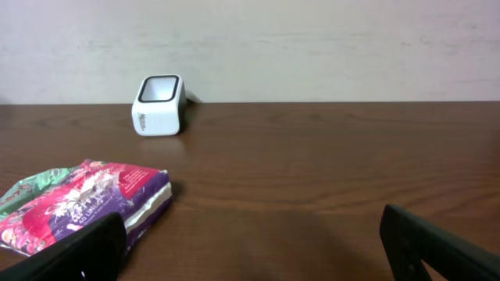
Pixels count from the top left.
Sideways distance, fingertips to the teal packet @ [28, 188]? Use inches.
Answer: left: 10.4
Which way should the end effector shift to line up with the pink-and-purple packet @ [105, 187], left or right?
Answer: left
What is the forward (approach-axis) distance from the jaw tips to the teal packet @ [28, 188]? Use inches.
Answer: 6.9
tcp to the pink-and-purple packet @ [105, 187] along the approach axis, how far
Use inches.
Answer: 6.2
